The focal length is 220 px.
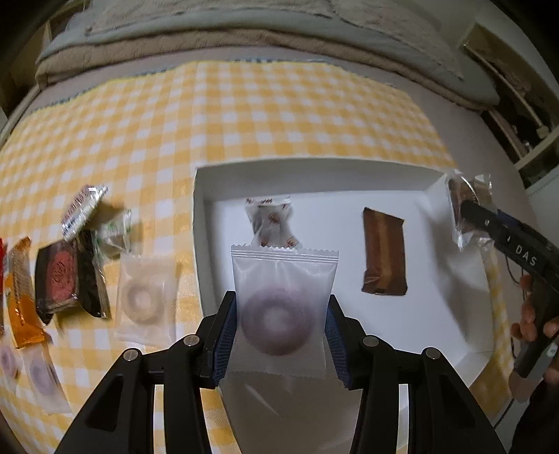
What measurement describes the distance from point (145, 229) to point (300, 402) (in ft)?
0.62

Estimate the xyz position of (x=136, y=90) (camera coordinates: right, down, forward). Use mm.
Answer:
(-215, -230, 221)

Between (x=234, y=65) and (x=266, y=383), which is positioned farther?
(x=234, y=65)

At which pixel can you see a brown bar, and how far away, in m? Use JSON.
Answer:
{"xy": [384, 257], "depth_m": 0.181}

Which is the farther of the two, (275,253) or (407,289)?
(407,289)

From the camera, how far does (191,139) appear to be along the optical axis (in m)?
0.20

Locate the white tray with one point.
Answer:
[314,166]

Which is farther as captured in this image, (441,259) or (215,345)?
(441,259)

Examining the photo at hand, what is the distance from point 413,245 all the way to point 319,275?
152 millimetres

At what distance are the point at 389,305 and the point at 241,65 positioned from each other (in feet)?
1.27

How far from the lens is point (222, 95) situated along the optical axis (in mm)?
231

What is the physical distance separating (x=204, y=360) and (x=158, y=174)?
0.18 m

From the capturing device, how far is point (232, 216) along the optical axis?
0.584ft

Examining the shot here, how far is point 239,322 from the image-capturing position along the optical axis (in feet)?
0.35

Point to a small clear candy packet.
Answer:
[274,225]

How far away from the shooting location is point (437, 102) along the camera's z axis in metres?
0.42

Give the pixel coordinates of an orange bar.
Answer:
[23,293]

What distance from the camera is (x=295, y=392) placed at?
141mm

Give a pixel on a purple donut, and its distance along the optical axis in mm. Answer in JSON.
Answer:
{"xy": [281, 311], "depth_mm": 105}

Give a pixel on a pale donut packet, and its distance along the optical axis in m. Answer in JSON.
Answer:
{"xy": [145, 300], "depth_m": 0.140}

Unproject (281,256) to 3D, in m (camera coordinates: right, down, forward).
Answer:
(0.002, 0.007, 0.107)

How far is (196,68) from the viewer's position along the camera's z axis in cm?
24.5

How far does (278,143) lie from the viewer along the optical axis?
21.7 cm
